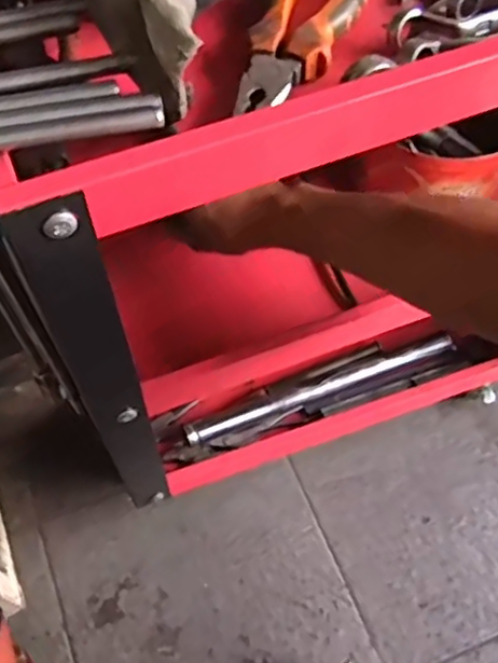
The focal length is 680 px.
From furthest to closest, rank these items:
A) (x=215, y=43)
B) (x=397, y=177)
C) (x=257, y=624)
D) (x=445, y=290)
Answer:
(x=257, y=624)
(x=397, y=177)
(x=445, y=290)
(x=215, y=43)

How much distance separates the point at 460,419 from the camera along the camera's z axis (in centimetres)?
84.2

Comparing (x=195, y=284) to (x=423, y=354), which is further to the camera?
(x=423, y=354)

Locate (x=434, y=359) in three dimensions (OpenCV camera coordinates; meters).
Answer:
(0.204, 0.031, 0.759)

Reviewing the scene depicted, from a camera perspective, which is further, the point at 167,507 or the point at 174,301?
the point at 167,507

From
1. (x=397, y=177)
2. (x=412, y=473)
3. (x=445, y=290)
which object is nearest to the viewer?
(x=445, y=290)

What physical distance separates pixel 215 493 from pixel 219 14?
1.753 feet

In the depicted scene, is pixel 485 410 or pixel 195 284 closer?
pixel 195 284

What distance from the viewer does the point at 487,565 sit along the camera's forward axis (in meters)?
0.757

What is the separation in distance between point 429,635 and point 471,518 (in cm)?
14.0

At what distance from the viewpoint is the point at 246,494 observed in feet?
2.582

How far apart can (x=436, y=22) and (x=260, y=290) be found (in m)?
0.267

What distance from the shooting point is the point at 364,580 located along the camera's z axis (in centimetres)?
75.0

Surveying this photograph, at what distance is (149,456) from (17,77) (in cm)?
35.0

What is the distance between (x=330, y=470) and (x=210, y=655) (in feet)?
0.793

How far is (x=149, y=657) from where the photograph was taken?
2.322ft

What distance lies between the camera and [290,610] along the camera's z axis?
73.4 cm

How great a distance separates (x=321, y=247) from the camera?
48.8 centimetres

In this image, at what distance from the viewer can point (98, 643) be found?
0.714 m

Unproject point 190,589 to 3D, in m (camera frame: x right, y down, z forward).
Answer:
(-0.064, 0.281, 0.742)

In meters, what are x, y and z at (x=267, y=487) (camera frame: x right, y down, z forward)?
(0.021, 0.181, 0.792)

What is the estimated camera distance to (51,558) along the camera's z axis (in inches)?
29.62

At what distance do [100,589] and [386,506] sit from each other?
334 mm
